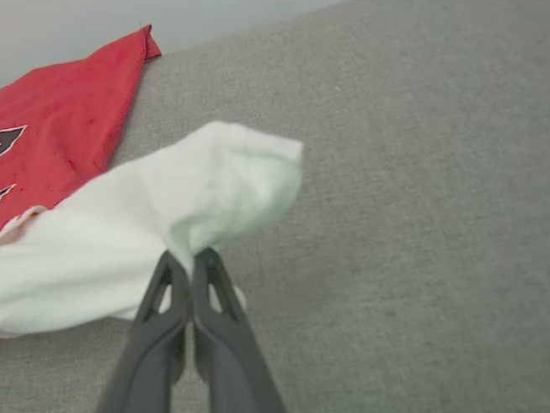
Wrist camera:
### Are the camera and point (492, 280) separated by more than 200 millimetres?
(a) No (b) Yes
a

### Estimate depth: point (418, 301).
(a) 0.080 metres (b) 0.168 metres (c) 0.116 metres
b

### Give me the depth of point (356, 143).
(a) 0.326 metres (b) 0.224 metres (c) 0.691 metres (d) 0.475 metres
b

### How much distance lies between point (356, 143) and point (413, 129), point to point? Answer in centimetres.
2.8 centimetres.

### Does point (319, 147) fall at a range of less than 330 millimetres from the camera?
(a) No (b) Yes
b

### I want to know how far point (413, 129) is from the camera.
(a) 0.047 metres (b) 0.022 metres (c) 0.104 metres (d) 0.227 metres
d

